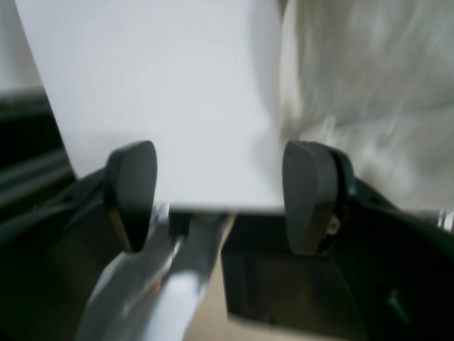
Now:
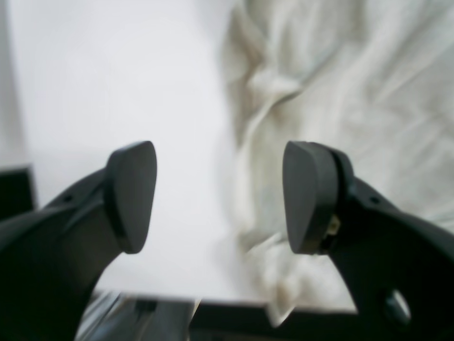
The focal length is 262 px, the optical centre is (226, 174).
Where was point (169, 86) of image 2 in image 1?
out of view
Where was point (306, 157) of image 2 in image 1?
on the gripper
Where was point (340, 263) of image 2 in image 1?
on the gripper
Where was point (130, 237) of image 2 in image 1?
on the gripper
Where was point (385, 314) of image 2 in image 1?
on the gripper
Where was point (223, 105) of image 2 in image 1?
out of view
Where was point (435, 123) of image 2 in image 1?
out of view
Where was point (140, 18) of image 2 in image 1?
out of view
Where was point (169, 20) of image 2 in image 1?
out of view
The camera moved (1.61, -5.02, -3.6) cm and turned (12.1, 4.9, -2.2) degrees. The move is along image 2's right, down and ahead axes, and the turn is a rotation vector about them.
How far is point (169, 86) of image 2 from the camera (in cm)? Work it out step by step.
In image 1: out of view, so can't triangulate
Depth ~ 25.4 cm
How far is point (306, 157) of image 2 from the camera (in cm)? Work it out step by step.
In image 1: it moves with the camera, so can't triangulate
Depth ~ 8.8 cm
